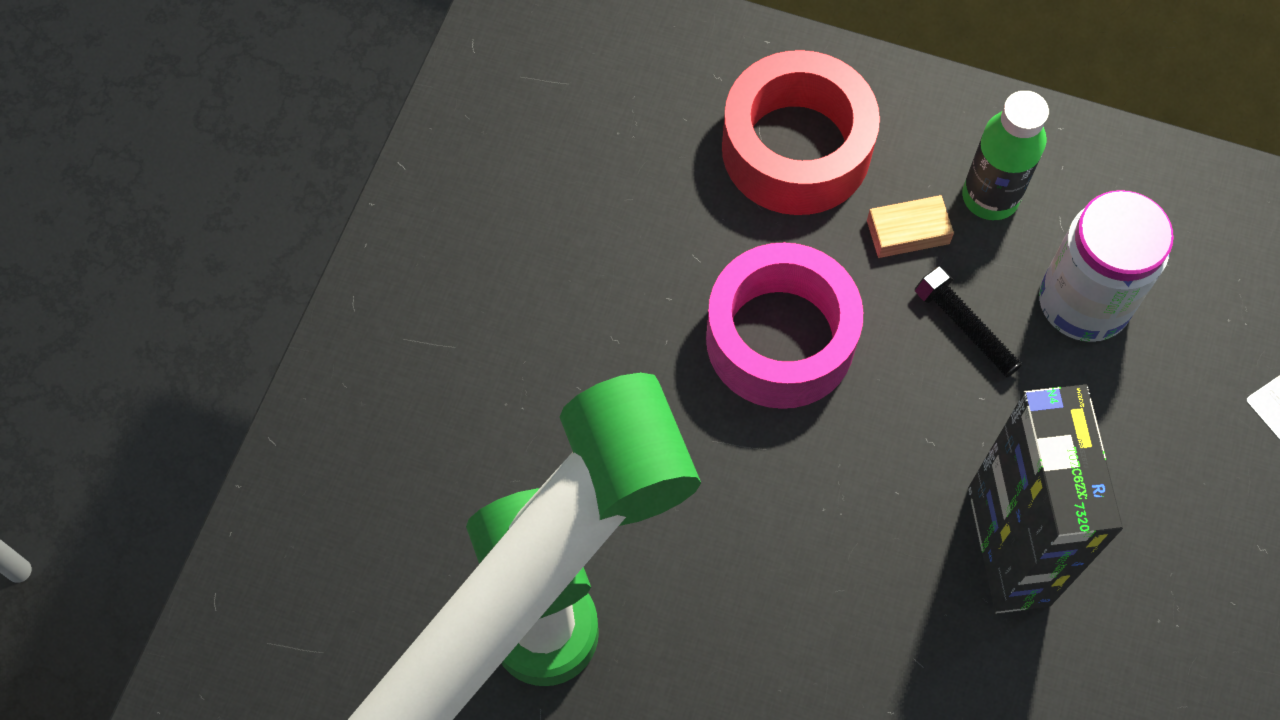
the jar at [1106, 265] z-depth: 107.7 cm
the spot at [953, 56] rearward offset from the bolt at [966, 319]: 69.9 cm
the spot at [749, 85] distance to camera: 120.7 cm
the box at [1043, 499] distance from viewpoint: 95.4 cm
distance camera to the bottle at [1006, 157]: 113.7 cm
